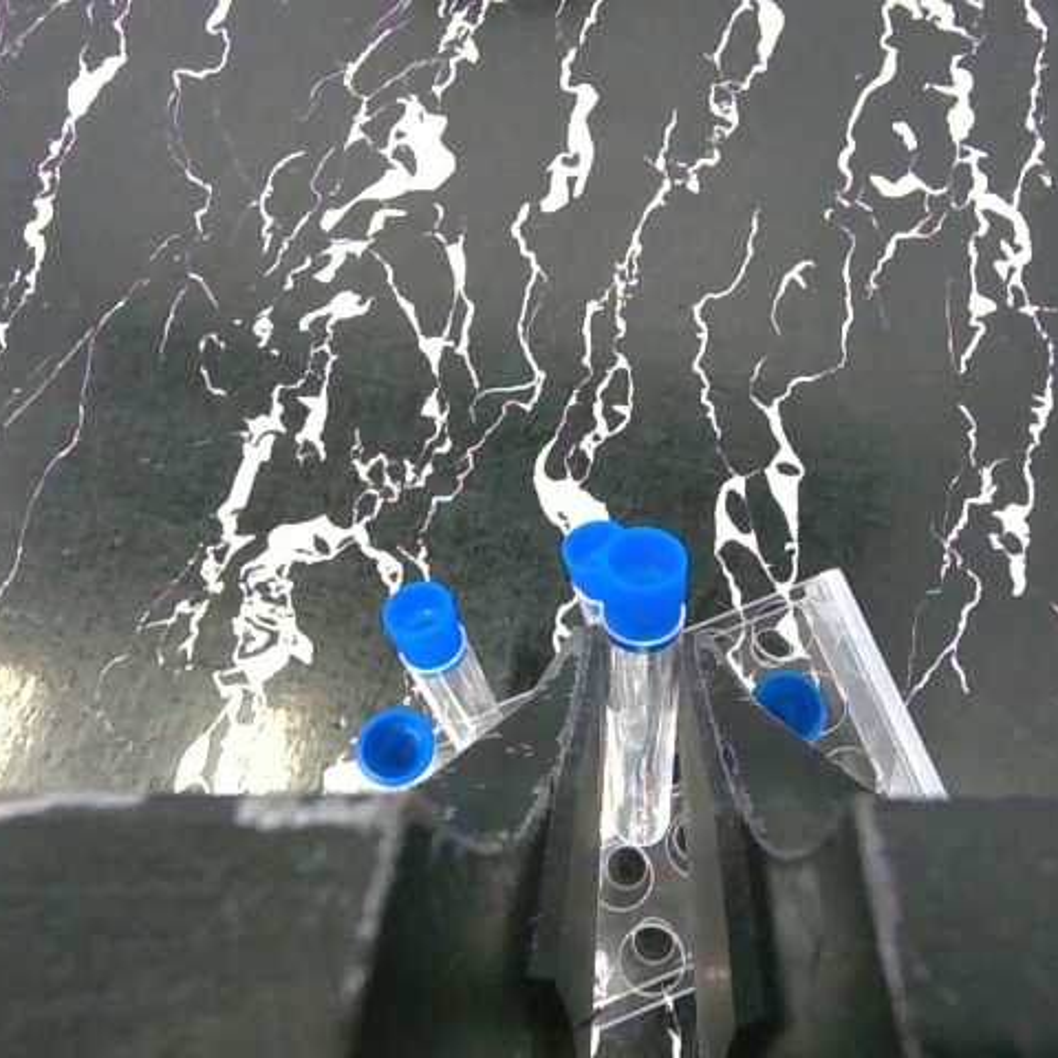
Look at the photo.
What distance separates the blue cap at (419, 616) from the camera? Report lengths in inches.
~6.3 in
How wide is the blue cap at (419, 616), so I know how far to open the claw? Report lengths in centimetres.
~1.3 cm
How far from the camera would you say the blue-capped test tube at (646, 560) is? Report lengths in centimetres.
~12.3 cm
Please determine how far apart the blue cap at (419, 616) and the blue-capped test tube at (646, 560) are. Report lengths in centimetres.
~5.6 cm
